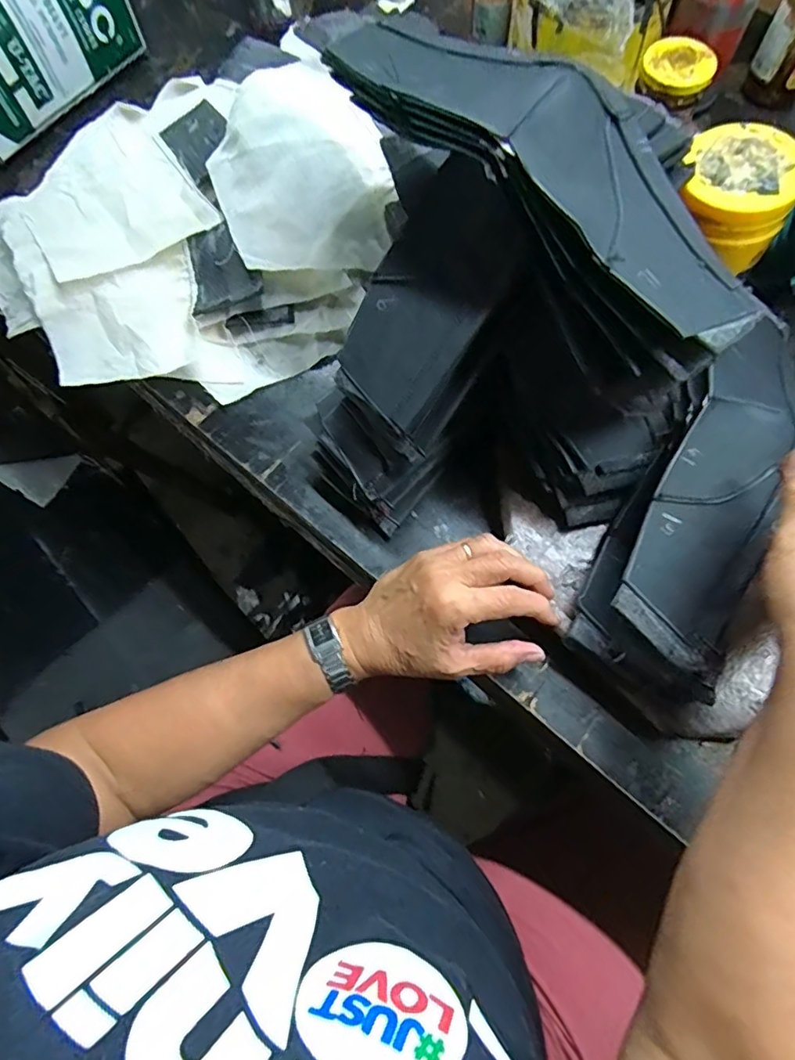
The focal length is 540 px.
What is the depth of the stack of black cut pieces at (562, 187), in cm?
31.4
